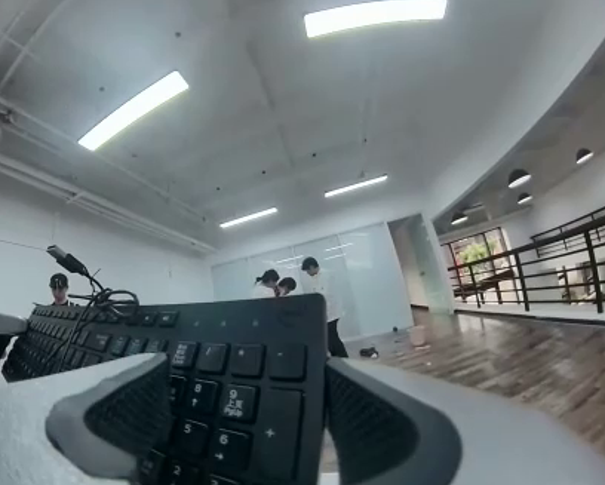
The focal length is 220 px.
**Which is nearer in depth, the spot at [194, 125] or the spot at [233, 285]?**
spot at [194, 125]

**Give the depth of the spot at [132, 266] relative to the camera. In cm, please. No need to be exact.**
280

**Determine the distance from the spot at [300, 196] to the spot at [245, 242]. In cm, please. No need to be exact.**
164

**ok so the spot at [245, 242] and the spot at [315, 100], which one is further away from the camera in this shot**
spot at [245, 242]

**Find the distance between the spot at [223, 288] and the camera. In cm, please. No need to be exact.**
483

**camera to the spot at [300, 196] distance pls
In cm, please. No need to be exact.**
516

